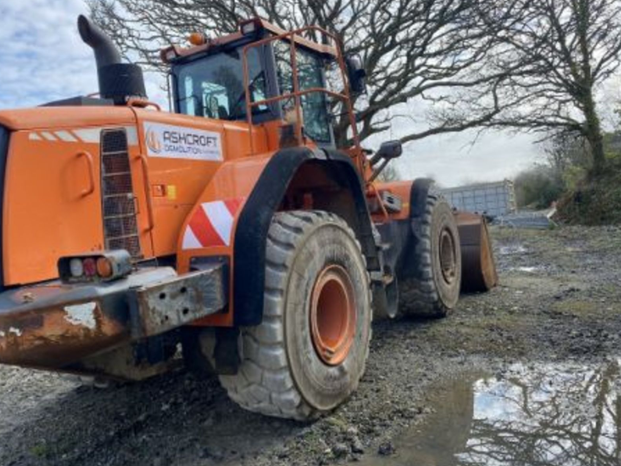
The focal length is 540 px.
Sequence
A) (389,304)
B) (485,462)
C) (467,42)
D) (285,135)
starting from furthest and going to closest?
(467,42) > (389,304) > (285,135) > (485,462)

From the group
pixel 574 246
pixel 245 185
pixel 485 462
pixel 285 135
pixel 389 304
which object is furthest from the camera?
pixel 574 246

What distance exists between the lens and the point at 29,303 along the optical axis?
7.70 feet

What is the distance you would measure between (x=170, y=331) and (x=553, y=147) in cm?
2095

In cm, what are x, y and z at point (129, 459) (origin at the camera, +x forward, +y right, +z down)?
(316, -105, 132)

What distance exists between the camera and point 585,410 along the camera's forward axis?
10.7 feet

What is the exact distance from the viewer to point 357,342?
3821mm

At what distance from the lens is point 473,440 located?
3.02 m

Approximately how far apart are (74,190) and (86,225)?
0.63 feet

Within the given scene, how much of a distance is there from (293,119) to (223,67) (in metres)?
0.74

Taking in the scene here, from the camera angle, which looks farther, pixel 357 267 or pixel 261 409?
pixel 357 267

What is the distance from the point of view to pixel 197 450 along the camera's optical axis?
315 centimetres

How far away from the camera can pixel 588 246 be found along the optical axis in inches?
425

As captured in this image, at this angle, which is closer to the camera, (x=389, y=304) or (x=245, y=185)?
(x=245, y=185)

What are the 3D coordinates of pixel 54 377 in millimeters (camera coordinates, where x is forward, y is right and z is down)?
(5068, -2409, 1362)

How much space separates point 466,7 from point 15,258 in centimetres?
1234

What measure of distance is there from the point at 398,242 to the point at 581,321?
1.85 meters

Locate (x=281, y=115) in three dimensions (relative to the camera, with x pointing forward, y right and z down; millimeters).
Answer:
(4219, -229, -916)

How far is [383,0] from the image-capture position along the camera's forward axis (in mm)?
12910

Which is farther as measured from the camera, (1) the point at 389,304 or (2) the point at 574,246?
(2) the point at 574,246

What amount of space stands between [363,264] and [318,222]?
2.24ft

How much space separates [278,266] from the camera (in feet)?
10.2

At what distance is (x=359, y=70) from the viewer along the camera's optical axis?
4852 millimetres
